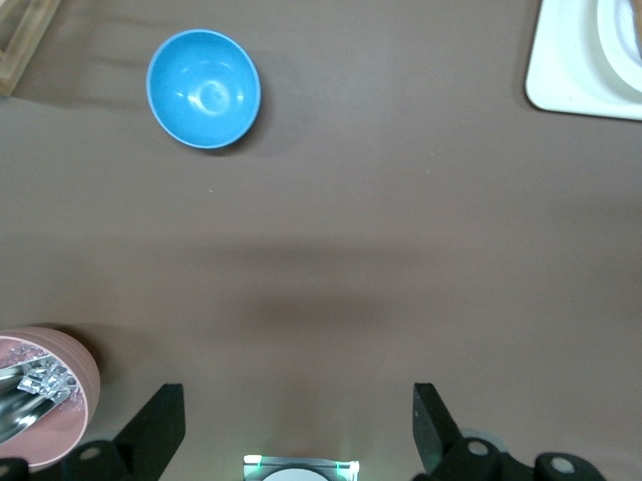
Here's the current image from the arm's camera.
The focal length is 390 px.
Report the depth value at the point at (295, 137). 53.1 cm
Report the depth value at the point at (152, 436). 12.3 cm
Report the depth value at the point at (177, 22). 49.8 cm
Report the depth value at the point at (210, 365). 60.7 cm
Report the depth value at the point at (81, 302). 58.2 cm
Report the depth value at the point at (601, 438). 63.6 cm
